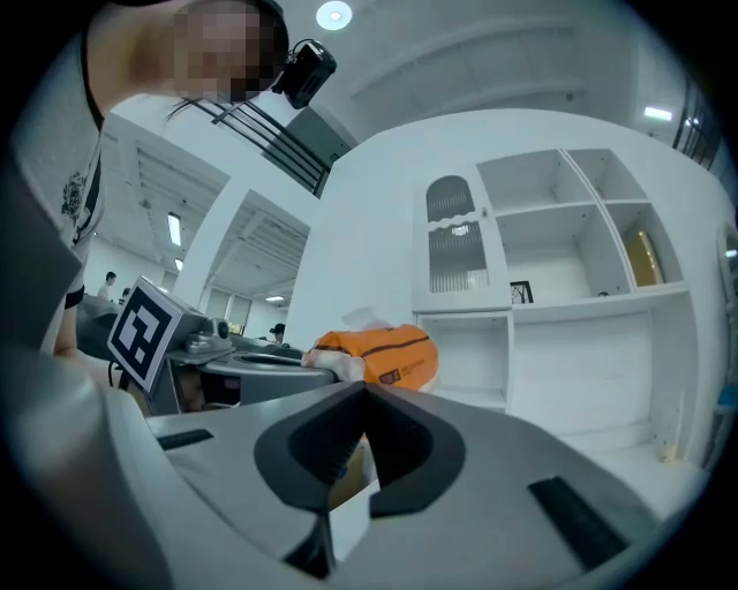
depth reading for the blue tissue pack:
No blue tissue pack in this image.
